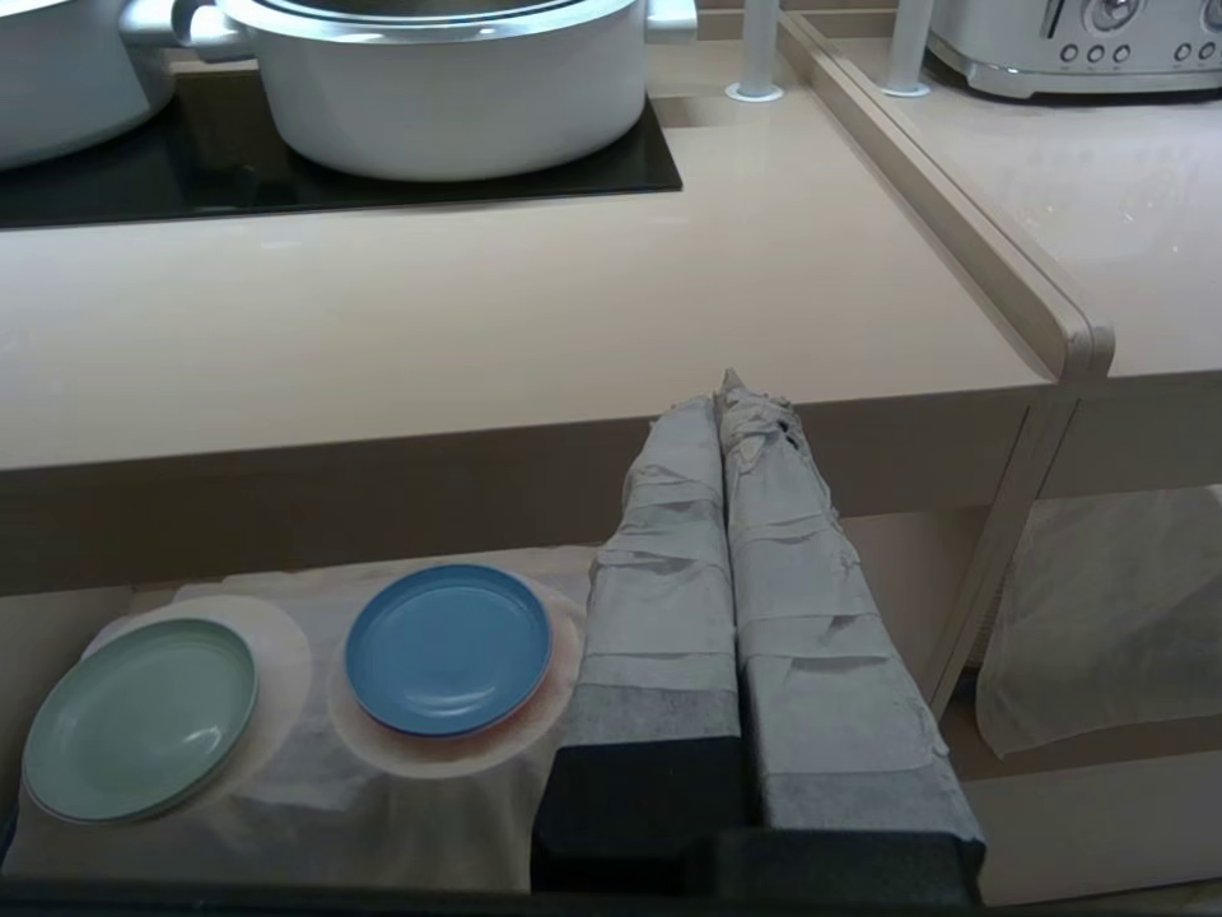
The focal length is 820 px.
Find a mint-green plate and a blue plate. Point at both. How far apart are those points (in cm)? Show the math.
Mint-green plate: pixel (147, 708), depth ≈ 73.0 cm
Blue plate: pixel (447, 657), depth ≈ 77.1 cm
Difference across the image ≈ 26.5 cm
Depth difference = 77.1 - 73.0 = 4.1 cm
Distance = sqrt(difference across the image^2 + depth difference^2) = sqrt(26.5^2 + 4.1^2) = 26.8 cm
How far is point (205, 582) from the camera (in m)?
0.823
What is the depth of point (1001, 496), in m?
0.491
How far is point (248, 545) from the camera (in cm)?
43.5
